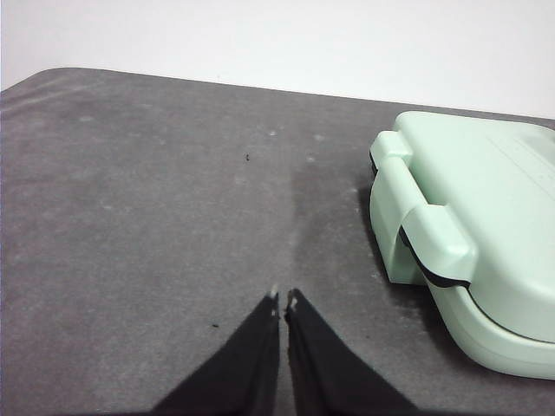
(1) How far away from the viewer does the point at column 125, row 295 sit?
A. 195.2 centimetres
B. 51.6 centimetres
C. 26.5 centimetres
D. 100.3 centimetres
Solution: C. 26.5 centimetres
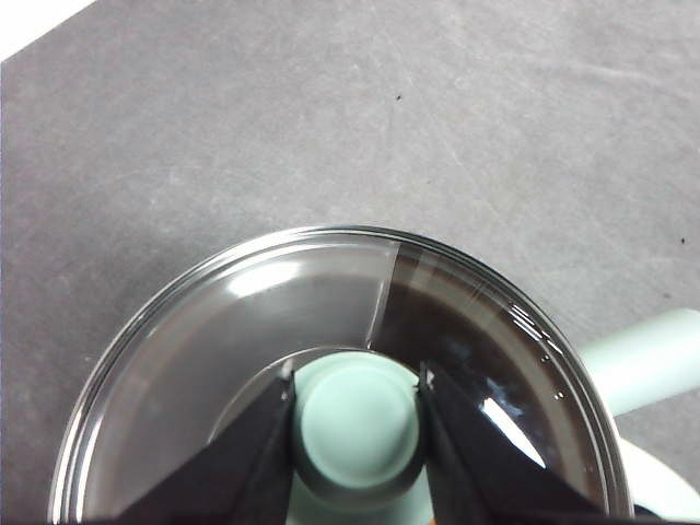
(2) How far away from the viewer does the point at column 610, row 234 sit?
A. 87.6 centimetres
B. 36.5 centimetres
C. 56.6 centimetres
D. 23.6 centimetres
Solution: B. 36.5 centimetres
